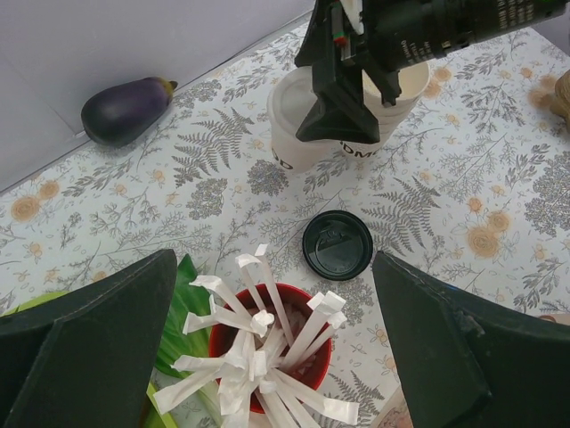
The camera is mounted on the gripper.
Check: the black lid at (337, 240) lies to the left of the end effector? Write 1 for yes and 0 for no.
0

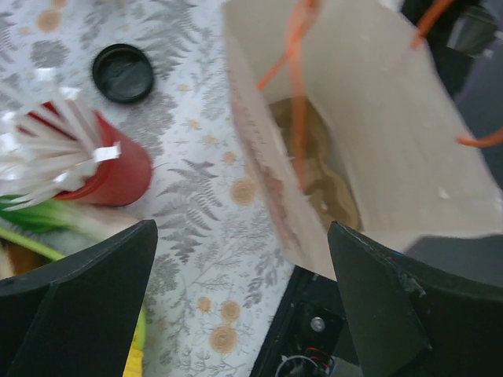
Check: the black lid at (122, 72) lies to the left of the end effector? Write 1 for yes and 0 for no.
1

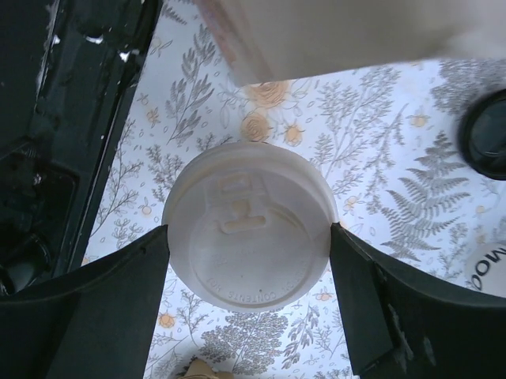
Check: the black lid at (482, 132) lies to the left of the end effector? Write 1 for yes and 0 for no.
0

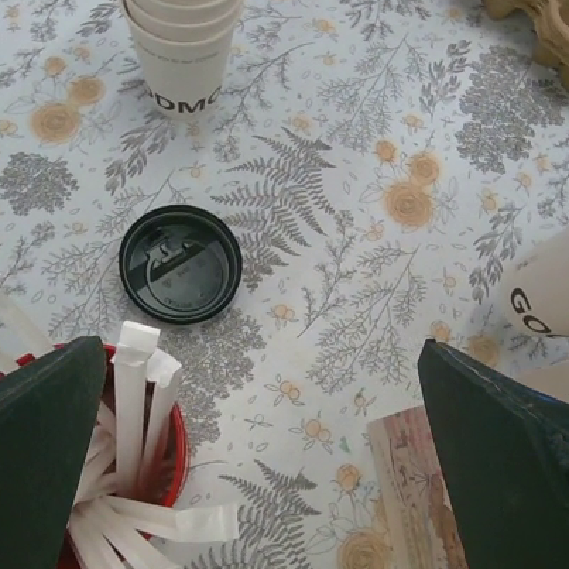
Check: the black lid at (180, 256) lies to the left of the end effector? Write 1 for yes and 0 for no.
1

